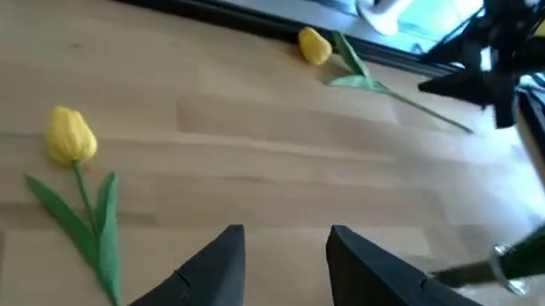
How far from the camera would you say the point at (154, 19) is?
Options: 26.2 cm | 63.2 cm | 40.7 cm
40.7 cm

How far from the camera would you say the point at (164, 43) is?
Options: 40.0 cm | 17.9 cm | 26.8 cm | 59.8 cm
40.0 cm

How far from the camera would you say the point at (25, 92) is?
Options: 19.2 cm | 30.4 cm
30.4 cm

